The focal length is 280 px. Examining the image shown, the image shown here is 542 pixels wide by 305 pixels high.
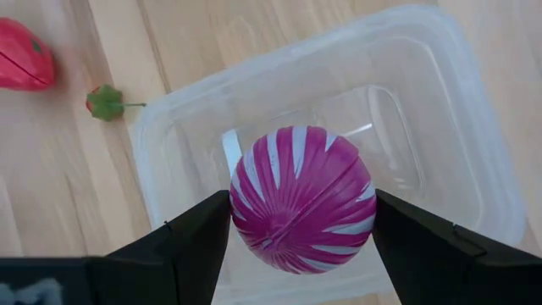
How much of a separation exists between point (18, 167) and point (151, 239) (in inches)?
10.64

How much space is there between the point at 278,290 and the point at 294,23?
0.18m

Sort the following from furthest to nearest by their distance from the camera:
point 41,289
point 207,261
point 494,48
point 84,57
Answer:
1. point 84,57
2. point 494,48
3. point 207,261
4. point 41,289

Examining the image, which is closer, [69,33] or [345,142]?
[345,142]

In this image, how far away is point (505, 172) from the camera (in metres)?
0.11

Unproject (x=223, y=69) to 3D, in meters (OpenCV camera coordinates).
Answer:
(-0.035, -0.062, 0.199)

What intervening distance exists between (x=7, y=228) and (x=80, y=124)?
0.410ft

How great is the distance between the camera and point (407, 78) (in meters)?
0.17

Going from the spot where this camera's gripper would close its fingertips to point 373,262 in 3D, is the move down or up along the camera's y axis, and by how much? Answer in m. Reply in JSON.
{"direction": "down", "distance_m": 0.050}

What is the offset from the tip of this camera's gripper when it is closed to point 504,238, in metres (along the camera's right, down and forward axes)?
(0.087, 0.017, 0.005)

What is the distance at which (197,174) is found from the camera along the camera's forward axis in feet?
0.67

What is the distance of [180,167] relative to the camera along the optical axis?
8.16 inches

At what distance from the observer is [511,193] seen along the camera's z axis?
113 millimetres

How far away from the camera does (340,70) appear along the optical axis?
0.18 m

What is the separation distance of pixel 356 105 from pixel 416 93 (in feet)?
0.12

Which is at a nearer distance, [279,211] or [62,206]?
[279,211]

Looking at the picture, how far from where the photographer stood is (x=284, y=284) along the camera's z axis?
0.19 metres

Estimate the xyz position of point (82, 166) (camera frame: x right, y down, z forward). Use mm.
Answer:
(-159, 10, 229)

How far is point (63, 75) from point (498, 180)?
31.0 centimetres

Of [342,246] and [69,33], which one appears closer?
[342,246]

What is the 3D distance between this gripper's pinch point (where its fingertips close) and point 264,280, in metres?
0.11

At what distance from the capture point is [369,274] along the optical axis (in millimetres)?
174

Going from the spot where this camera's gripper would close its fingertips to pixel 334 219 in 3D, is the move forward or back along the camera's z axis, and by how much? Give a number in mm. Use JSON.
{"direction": "back", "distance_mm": 23}

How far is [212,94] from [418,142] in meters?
0.13

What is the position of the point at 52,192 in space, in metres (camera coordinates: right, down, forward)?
(-0.192, 0.033, 0.237)

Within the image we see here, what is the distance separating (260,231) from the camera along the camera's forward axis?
91 millimetres

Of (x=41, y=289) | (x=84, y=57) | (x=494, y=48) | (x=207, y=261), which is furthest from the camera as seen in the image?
(x=84, y=57)
